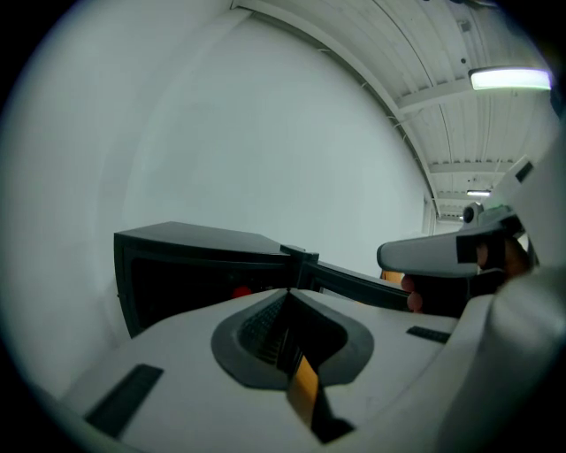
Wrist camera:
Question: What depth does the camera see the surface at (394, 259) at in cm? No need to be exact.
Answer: 8 cm.

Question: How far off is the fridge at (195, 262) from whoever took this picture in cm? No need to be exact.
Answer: 20 cm.

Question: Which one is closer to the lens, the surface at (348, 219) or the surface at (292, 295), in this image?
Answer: The surface at (292, 295).

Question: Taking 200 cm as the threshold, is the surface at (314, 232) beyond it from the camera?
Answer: Nope.

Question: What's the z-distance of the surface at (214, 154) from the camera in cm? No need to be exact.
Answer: 48 cm.

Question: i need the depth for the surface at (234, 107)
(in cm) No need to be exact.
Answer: 48 cm.

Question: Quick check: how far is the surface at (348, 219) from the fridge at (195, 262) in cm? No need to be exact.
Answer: 93 cm.

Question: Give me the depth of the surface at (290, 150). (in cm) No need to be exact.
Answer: 64 cm.

